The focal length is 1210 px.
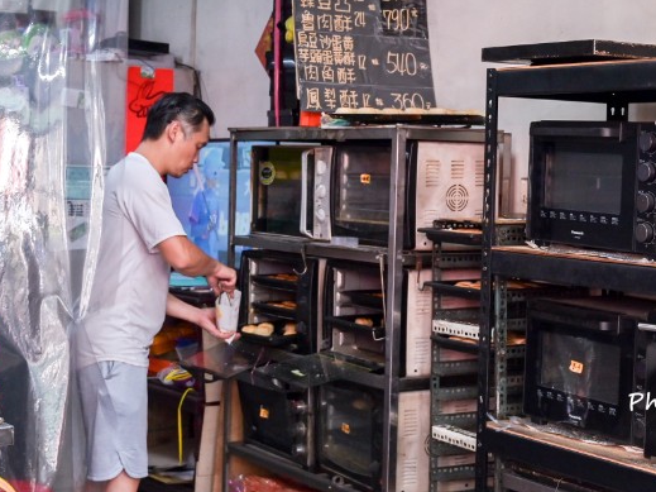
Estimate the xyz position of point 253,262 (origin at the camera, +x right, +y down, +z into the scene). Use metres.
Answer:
(-0.30, 0.07, 4.93)

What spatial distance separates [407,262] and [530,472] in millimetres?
927

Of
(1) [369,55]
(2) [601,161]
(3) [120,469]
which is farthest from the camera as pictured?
(1) [369,55]

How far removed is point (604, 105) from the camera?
4.17m

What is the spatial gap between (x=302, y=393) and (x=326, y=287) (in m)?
0.43

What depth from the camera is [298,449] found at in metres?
4.60

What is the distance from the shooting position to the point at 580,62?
128 inches

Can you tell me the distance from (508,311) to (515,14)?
1.38 meters

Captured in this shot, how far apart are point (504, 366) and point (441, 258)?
23.0 inches

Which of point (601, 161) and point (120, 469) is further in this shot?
point (120, 469)

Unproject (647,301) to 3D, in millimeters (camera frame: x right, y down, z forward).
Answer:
(937, 164, 3515)

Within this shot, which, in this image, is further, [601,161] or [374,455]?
[374,455]

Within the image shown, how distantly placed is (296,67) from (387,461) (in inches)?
60.4

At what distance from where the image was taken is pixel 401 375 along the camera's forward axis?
4.15 meters

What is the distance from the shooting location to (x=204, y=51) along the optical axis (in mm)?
7220

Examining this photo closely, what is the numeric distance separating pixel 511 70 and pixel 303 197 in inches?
54.1

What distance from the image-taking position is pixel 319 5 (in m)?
4.78

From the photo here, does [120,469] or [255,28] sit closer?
[120,469]

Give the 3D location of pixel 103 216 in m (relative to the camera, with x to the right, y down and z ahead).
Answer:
(-0.76, -0.10, 4.14)

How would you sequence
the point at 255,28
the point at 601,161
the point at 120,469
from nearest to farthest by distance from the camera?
the point at 601,161, the point at 120,469, the point at 255,28

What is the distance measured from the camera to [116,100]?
393cm

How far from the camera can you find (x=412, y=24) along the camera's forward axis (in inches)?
197

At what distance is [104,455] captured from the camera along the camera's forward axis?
413cm
